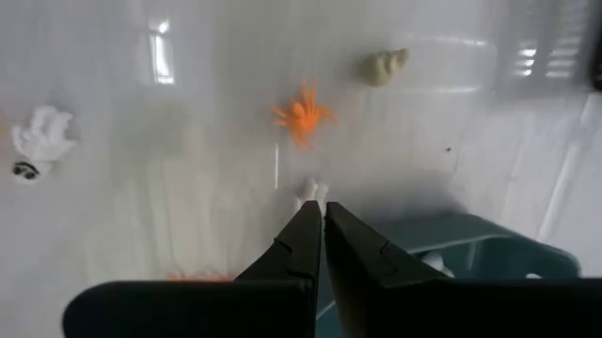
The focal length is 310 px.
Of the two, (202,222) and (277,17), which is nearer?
(277,17)

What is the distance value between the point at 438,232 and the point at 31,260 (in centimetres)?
21.2

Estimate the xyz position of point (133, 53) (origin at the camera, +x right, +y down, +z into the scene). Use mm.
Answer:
(-71, -49, 130)

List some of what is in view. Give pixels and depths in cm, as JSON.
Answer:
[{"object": "white ghost", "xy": [38, 141], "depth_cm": 12.5}, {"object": "tan skull", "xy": [386, 66], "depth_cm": 14.8}, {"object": "tiny white trinket", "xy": [311, 192], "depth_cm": 17.3}, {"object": "blue-grey bin", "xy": [451, 253], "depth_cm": 20.4}, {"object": "orange spider", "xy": [301, 115], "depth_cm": 15.5}]

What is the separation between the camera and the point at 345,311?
81 mm

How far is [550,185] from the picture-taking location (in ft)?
0.705

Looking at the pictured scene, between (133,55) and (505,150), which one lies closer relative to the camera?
(133,55)

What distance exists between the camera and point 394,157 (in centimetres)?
17.7

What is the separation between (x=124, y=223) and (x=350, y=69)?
0.455 ft

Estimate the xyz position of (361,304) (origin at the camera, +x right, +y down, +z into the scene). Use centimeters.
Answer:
(1.4, 3.1, 6.8)

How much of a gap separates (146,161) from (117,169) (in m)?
0.014

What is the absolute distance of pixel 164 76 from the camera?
0.446 feet

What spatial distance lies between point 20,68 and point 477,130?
0.758 feet

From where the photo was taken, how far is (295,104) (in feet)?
0.503

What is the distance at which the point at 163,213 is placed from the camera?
15.7 cm

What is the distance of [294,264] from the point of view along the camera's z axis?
0.209ft

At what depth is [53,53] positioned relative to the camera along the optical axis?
0.124 meters

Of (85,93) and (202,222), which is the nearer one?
(85,93)
